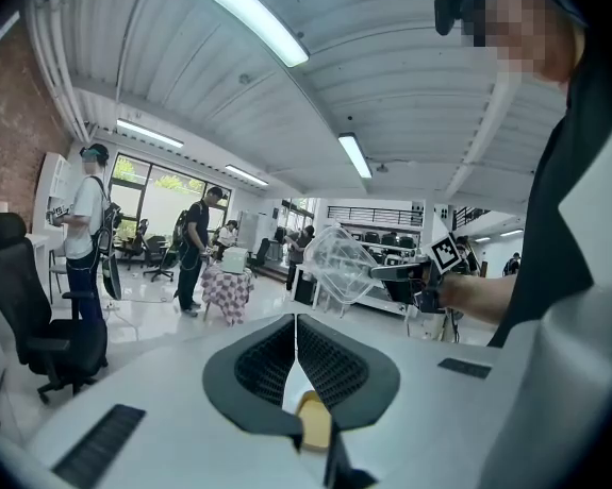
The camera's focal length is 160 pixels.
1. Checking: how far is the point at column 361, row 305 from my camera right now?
about 392.2 cm
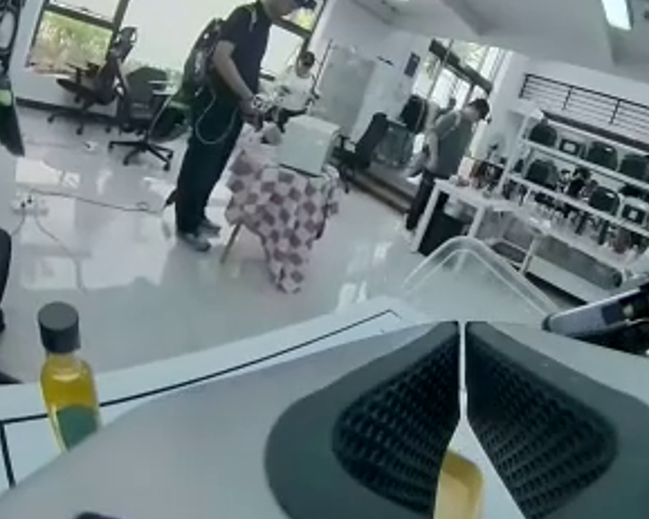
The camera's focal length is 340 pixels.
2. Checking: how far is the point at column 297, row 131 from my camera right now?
about 191.7 cm
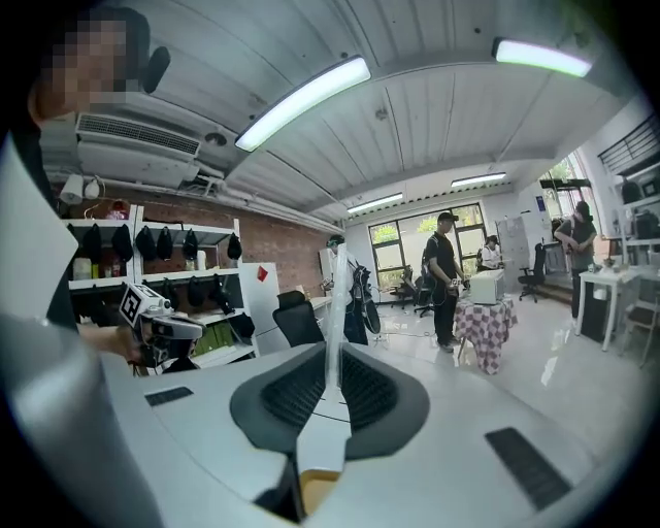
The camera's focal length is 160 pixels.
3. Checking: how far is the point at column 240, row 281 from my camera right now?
about 158.8 cm
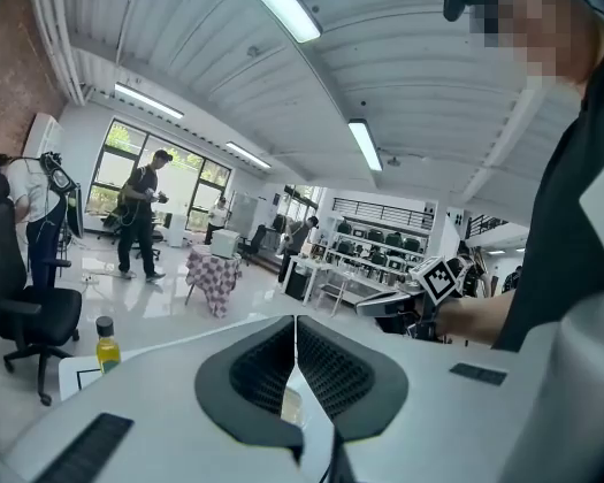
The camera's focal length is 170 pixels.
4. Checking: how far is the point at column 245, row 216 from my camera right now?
about 541.5 cm
